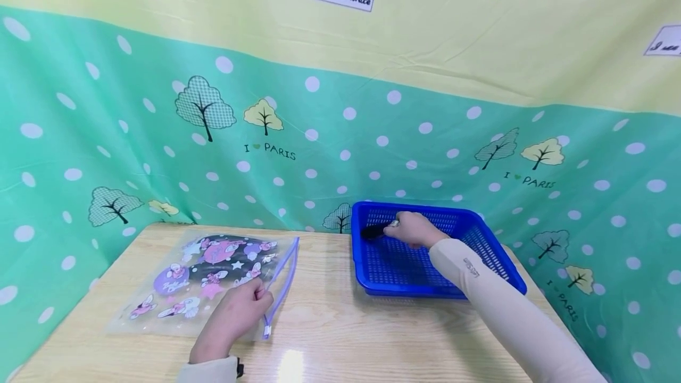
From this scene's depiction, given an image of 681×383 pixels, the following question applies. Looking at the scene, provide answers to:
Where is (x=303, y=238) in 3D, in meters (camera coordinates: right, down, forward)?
(-0.109, 0.138, 0.658)

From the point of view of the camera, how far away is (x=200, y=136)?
46.9 centimetres

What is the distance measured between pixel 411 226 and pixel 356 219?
0.153 metres

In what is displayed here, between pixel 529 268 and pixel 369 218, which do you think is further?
pixel 529 268

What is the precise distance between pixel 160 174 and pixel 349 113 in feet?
1.446

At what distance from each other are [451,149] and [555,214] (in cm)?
38.3

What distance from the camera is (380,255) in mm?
639

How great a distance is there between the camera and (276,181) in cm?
58.2

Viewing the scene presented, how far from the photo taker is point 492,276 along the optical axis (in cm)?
37.2

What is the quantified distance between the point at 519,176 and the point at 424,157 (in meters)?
0.244

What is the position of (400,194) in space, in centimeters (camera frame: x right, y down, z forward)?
(14.7, 0.7, 64.7)

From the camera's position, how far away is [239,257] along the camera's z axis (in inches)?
20.63

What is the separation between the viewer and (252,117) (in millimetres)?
480

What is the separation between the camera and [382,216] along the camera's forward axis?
0.689 meters

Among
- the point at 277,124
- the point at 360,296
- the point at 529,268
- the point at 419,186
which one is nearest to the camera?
the point at 277,124

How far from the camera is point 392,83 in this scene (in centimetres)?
45.0

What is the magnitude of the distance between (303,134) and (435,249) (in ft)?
1.120

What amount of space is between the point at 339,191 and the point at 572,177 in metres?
0.531

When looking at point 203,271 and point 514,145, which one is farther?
point 514,145

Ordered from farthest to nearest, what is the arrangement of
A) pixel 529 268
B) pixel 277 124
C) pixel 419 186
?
pixel 529 268 > pixel 419 186 > pixel 277 124

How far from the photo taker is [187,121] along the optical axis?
1.483ft

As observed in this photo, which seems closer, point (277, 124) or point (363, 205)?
point (277, 124)

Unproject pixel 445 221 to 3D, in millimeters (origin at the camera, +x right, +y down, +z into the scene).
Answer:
(287, 94, 701)
